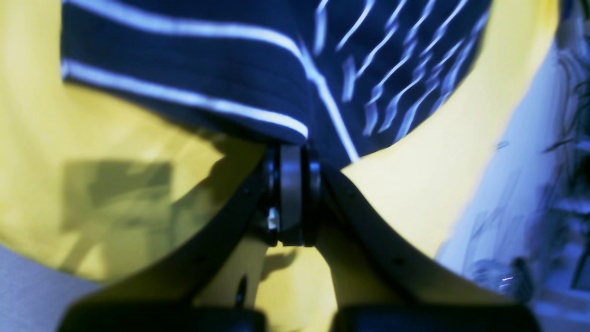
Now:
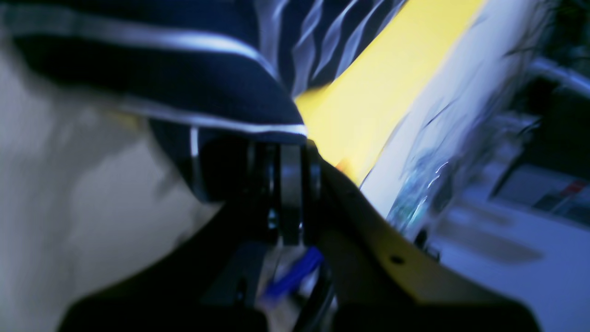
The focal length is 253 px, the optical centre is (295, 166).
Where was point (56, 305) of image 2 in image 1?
out of view
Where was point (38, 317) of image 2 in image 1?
out of view
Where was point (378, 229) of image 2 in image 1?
on the gripper
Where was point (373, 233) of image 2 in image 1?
on the gripper
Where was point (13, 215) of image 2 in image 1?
out of view
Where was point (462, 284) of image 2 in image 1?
on the gripper
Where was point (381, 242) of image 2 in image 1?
on the gripper
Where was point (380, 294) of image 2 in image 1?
on the gripper
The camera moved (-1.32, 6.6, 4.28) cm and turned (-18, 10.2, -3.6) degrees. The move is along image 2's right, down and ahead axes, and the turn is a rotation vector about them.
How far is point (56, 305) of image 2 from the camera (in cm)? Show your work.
Match in image 1: out of view, so can't triangulate
Estimated depth: about 13.6 cm
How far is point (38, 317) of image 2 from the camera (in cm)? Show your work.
Match in image 1: out of view, so can't triangulate
Estimated depth: about 13.3 cm
